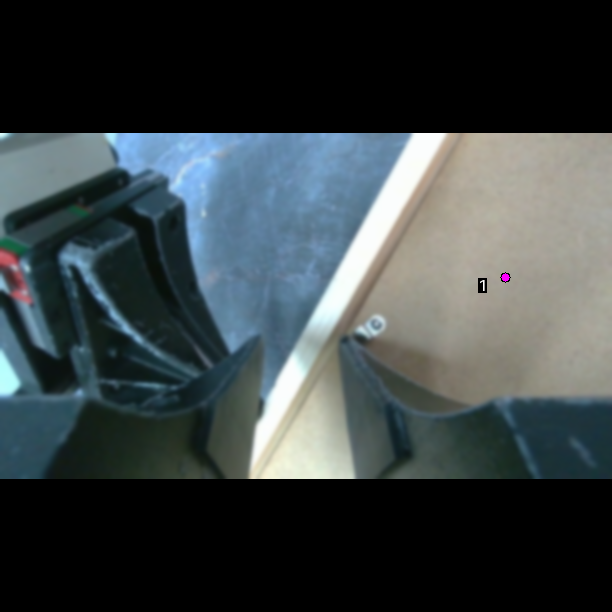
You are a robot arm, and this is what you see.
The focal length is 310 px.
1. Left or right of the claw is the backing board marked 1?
Right.
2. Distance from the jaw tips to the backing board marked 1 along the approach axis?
0.5cm.
